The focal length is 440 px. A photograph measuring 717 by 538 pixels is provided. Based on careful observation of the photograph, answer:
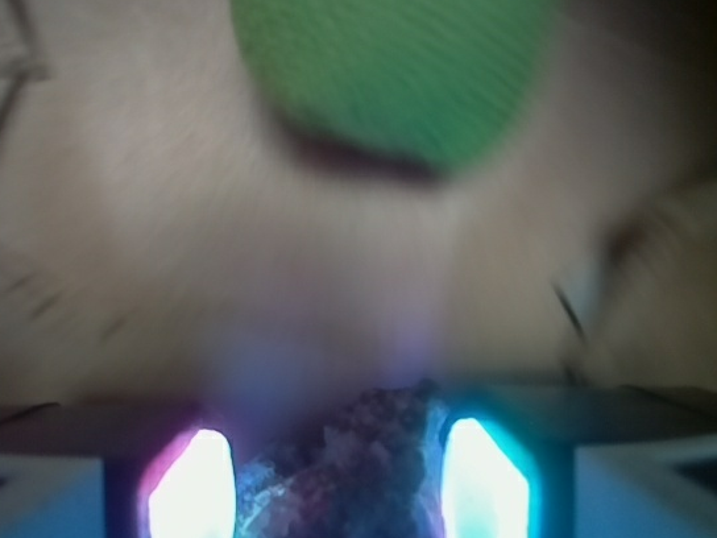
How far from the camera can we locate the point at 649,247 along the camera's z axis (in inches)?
3.72

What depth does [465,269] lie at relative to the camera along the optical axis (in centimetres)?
8.9

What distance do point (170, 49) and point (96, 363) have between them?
0.200ft

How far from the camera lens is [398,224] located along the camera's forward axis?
0.086 meters

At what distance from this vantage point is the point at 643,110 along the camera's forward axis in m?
0.091

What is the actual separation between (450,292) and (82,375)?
73 mm

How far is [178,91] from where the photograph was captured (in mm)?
78

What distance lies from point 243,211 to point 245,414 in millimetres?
39

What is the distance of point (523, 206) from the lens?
90mm

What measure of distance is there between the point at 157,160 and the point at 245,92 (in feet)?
0.069

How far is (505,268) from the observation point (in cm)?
9.0

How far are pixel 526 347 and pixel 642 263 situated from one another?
0.104 ft

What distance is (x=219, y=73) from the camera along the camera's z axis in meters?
0.079

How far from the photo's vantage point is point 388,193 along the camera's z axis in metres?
0.085

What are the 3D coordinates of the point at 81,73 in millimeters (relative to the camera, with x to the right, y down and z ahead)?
(-51, -37, 74)

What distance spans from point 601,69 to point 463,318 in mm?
58

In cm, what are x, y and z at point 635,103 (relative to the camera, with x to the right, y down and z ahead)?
(5.8, -3.4, 9.1)

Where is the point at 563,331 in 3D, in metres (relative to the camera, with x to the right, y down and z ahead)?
(0.042, 0.013, 0.092)
